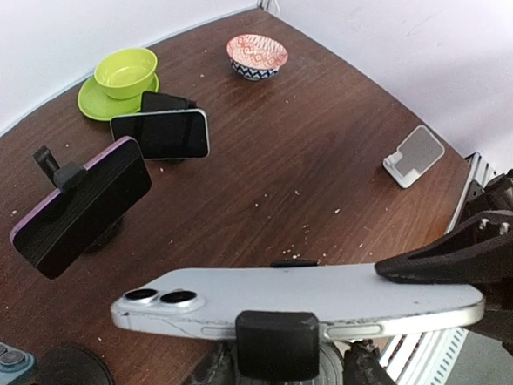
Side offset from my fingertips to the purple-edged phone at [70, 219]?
It's 18.7 centimetres to the left.

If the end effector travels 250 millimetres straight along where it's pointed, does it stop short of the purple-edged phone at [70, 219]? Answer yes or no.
No.

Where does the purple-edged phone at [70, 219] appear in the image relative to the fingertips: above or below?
The purple-edged phone at [70, 219] appears above the fingertips in the image.

